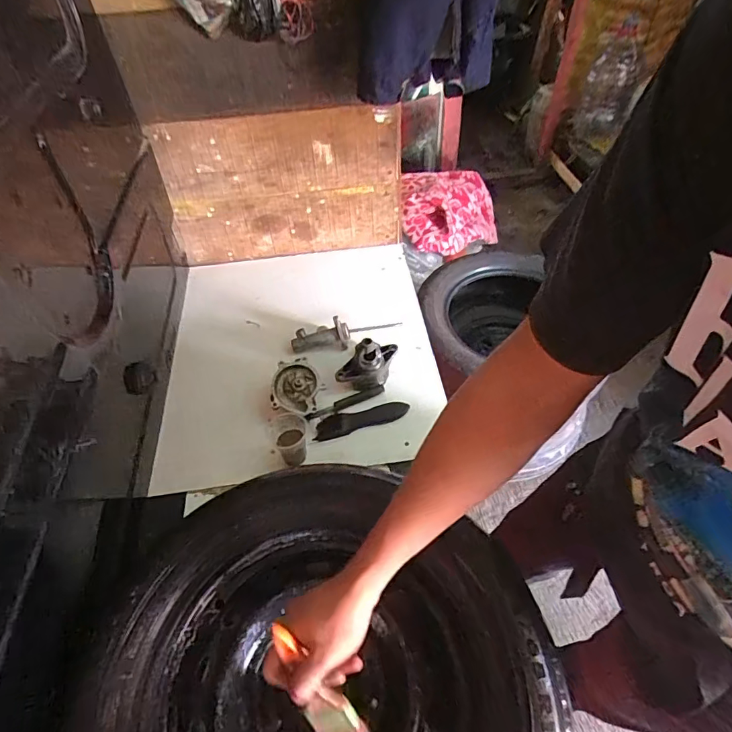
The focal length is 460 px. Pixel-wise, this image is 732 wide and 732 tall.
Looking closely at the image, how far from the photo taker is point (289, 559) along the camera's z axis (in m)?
0.627

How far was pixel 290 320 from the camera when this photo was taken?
1.062 meters

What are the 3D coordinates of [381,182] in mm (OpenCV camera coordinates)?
(37, -431, 1086)

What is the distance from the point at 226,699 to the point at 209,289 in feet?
2.745

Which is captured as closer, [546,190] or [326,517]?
[326,517]

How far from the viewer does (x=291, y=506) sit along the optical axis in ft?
1.993

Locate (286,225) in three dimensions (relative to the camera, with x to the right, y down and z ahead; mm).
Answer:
(-196, -347, 1142)

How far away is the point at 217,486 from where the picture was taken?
0.822m

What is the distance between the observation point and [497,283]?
151.5cm

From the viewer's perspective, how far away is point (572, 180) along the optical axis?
2.265m

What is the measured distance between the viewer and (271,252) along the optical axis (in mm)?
1196

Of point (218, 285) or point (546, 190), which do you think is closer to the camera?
point (218, 285)

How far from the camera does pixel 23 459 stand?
711 mm

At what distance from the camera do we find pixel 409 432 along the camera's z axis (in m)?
0.870

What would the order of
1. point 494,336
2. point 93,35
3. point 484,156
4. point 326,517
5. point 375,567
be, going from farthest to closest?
1. point 484,156
2. point 494,336
3. point 93,35
4. point 326,517
5. point 375,567

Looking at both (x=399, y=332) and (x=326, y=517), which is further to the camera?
(x=399, y=332)

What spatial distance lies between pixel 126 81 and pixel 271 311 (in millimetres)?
615

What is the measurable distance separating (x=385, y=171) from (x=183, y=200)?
46.4 centimetres

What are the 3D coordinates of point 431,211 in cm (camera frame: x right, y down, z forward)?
(27.0, -63.6, 190.8)

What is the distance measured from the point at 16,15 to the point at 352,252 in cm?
75.6

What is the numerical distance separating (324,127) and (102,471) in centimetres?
78.0

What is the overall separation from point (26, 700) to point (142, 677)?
21.3 centimetres

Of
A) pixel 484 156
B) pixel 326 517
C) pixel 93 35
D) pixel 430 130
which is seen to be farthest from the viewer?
pixel 484 156
